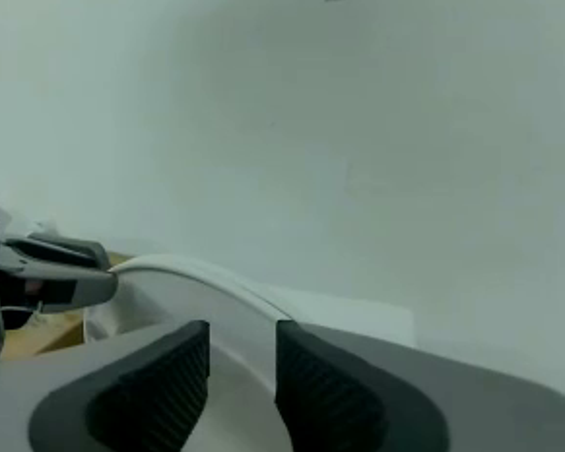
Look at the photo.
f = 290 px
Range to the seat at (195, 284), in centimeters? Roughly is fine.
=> The camera is 22 centimeters from the seat at (195, 284).
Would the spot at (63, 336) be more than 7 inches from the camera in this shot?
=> Yes.
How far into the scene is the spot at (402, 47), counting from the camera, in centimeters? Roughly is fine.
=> Estimated at 28 centimeters.
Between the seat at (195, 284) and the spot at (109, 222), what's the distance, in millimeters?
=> Close to 497 millimeters.
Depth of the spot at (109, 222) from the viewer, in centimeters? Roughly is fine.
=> I'd say 60 centimeters.
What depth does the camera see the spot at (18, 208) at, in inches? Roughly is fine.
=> Close to 32 inches.
